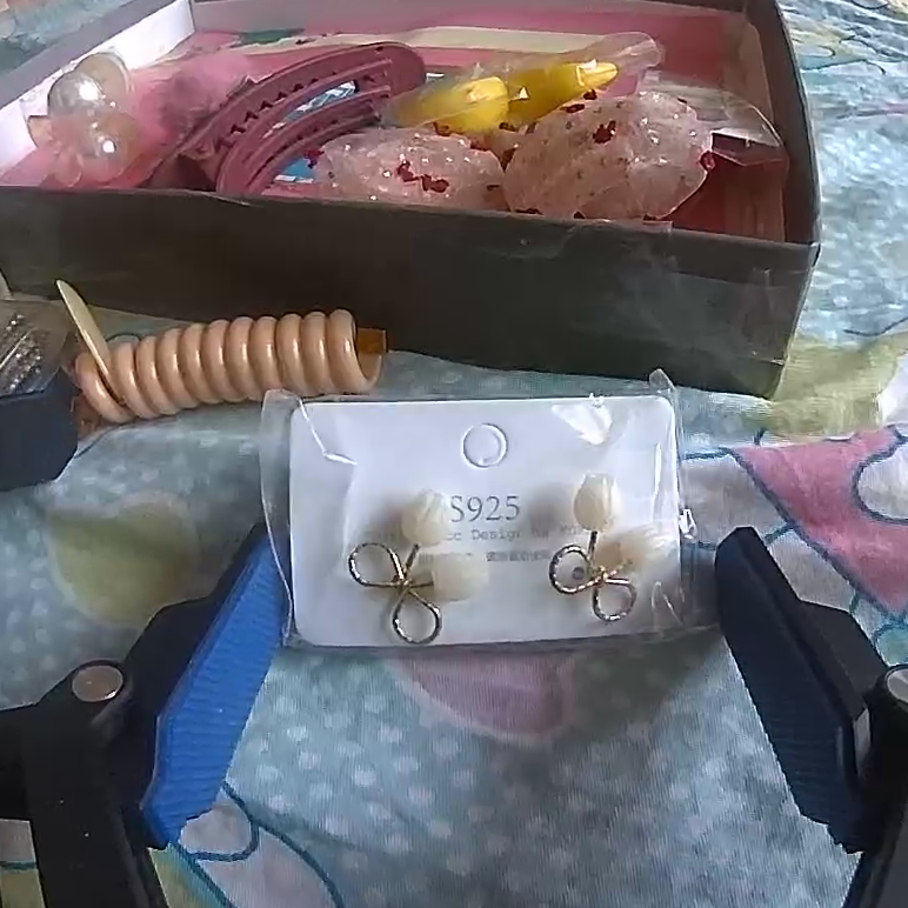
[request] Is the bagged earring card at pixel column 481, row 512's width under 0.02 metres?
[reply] No
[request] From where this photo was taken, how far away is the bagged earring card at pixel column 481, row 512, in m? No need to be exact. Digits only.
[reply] 0.11
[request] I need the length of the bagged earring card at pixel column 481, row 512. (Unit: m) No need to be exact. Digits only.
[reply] 0.06
